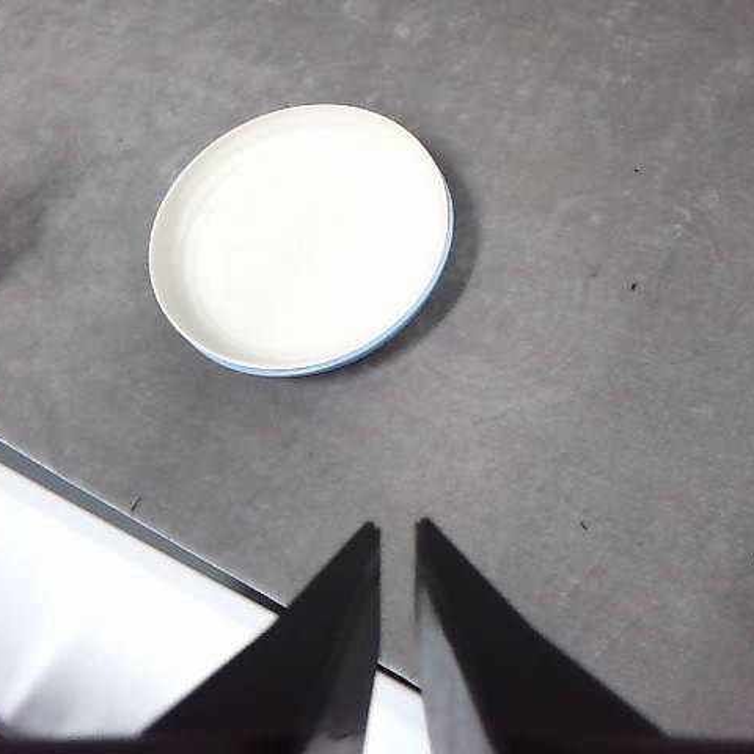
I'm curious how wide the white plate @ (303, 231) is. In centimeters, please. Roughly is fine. About 20 cm.
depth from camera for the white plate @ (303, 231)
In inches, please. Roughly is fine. About 19 in.
